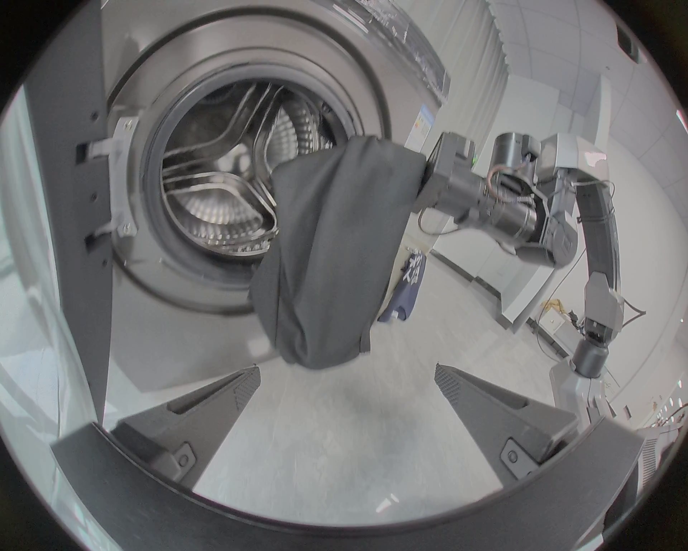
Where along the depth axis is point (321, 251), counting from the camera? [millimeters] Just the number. 181
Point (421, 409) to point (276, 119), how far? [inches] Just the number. 38.7
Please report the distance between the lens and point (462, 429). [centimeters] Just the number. 47.5
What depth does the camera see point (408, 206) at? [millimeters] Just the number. 174
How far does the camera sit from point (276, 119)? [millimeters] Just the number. 383
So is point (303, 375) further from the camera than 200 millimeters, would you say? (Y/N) Y
